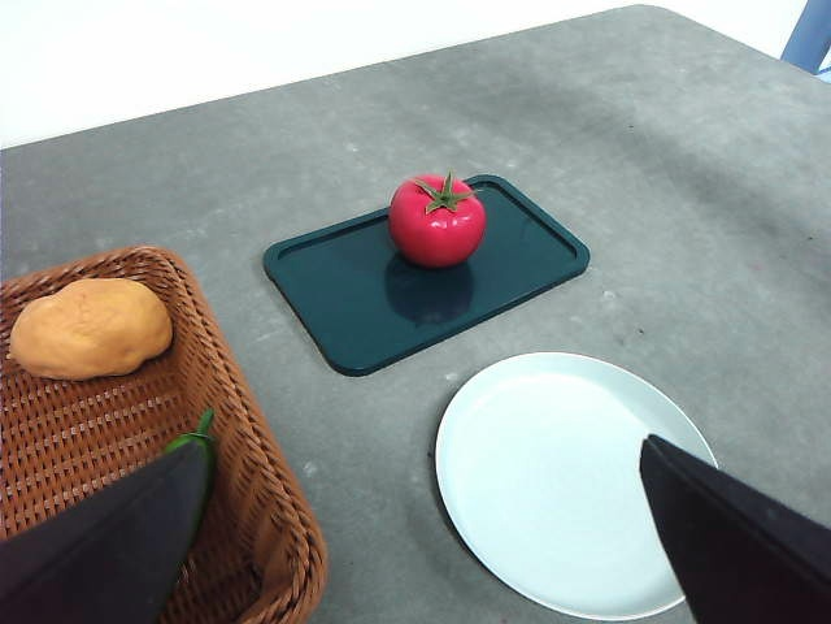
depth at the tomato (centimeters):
48.1
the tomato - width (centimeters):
8.3
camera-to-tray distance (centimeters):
48.9
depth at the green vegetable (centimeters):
36.0
